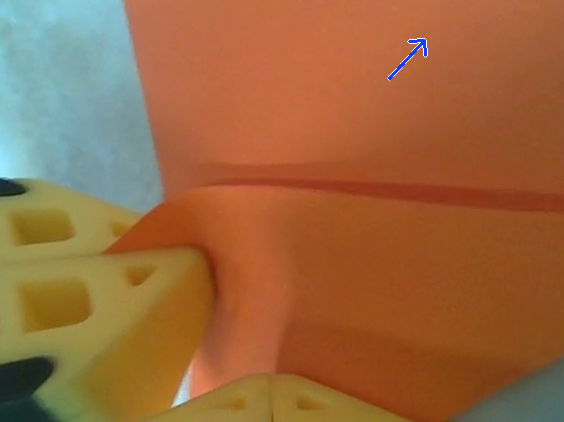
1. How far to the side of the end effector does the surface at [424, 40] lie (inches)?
Right: 0.7 inches
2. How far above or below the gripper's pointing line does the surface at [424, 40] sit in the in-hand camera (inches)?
Up: 2.4 inches
